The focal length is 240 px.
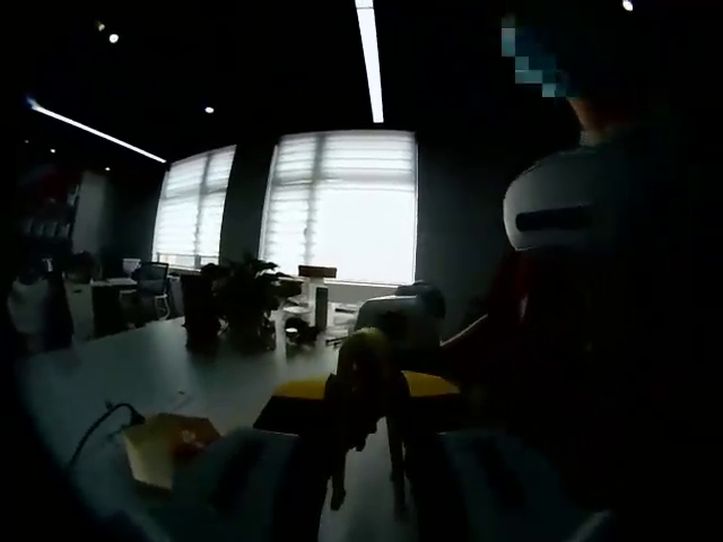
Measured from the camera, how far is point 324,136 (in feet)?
8.151

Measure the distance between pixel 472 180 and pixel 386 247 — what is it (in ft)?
4.058

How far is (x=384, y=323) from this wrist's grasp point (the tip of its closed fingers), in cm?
6.7

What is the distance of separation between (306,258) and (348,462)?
7.703 ft

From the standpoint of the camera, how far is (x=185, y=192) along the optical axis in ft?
8.586

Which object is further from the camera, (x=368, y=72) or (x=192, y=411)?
(x=368, y=72)

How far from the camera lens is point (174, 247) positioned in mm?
2631

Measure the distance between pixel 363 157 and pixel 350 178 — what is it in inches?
11.61

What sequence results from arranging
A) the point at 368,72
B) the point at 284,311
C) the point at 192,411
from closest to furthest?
the point at 192,411 → the point at 284,311 → the point at 368,72

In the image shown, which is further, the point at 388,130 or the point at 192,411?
the point at 388,130

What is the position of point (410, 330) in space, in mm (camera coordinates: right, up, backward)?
(35, -51, -189)

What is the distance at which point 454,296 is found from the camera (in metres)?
2.368

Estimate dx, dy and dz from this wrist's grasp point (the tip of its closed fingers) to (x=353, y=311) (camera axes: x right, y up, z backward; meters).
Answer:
(-0.108, -0.259, -1.579)

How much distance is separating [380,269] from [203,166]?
2.902m

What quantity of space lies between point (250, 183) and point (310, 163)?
2.549 feet

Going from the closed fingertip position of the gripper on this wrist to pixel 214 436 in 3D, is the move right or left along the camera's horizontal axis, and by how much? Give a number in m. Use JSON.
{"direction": "left", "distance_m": 0.268}

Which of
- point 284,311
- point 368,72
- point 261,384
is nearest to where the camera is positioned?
point 261,384

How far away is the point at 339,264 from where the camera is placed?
2512 millimetres

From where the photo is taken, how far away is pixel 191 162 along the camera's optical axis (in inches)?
102.90

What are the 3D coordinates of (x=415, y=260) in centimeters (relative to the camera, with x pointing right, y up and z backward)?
(47.7, 8.2, -239.1)

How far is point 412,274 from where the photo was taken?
243.8cm

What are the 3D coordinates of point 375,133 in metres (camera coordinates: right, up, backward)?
(0.085, 1.562, -2.449)

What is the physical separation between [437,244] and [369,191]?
91.4cm

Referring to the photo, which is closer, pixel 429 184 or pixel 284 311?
pixel 284 311

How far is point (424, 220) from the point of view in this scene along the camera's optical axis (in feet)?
7.803

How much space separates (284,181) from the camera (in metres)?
2.525

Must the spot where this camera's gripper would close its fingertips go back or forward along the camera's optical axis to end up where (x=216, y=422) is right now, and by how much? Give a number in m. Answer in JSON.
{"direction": "forward", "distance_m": 0.211}
